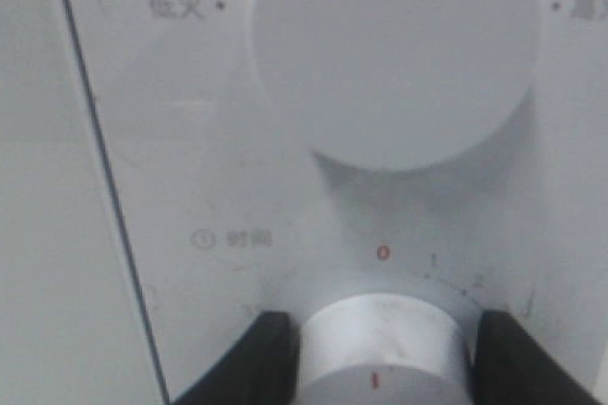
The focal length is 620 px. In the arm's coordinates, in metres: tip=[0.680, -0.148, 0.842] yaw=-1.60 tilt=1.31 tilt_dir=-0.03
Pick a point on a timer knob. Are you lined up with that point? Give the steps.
Timer knob: at (378, 395)
Spot straight below the gripper: (381, 354)
Gap right in the picture ≈ -0.001 m
Gap up in the picture ≈ -0.012 m
Picture right, in the arm's axes = (cos(yaw), sin(yaw)) = (cos(-1.60), sin(-1.60)) = (-0.029, -1.000)
Picture up, in the arm's axes = (-sin(yaw), cos(yaw)) = (1.000, -0.029)
Move = gap right * picture right + gap up * picture up = -0.001 * (-0.029, -1.000) + (-0.012) * (1.000, -0.029) = (-0.012, 0.001) m
Target = tip + move = (0.680, -0.148) + (-0.012, 0.001) = (0.668, -0.147) m
Distance to move = sqrt((-0.012)^2 + 0.001^2) = 0.012 m
Lined up (within 0.02 m)? 0.012 < 0.02, so yes
